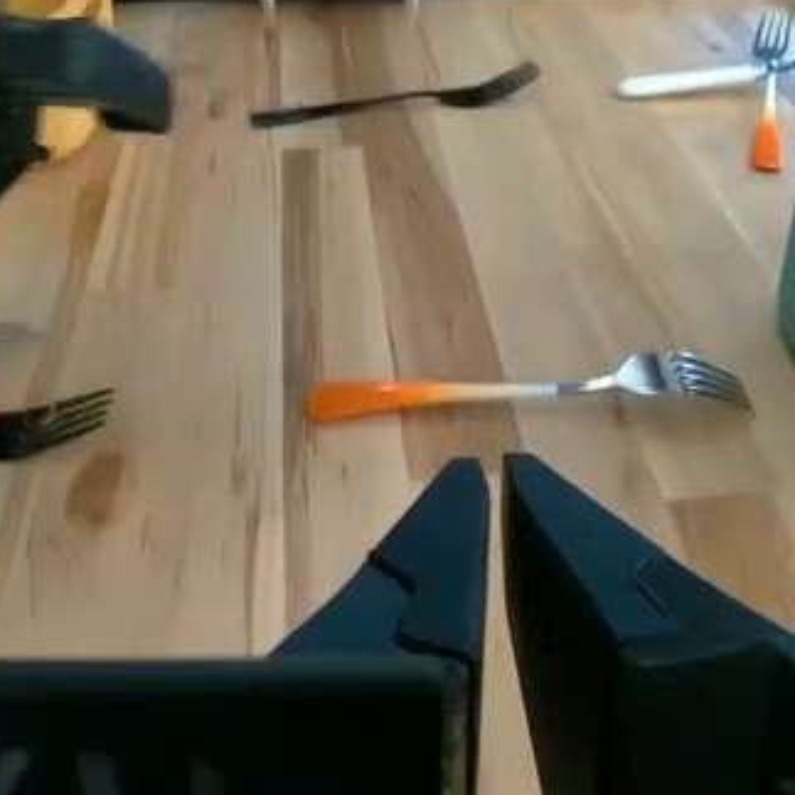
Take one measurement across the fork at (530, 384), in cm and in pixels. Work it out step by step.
Real size ≈ 16.8 cm
Opposite edges: (315, 390), (738, 380)
Apparent size = √((738 - 315)² + (390 - 380)²) = 423 px
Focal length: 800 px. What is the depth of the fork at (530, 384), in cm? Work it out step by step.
Distance from the camera = focal length × real size / apparent size = 800 × 16.8 / 423 = 31.8 cm
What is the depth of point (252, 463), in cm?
28.8
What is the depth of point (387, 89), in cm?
49.5
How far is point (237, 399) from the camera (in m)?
0.311
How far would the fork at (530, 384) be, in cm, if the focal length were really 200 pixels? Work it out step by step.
Distance from the camera = focal length × real size / apparent size = 200 × 16.8 / 423 = 7.9 cm
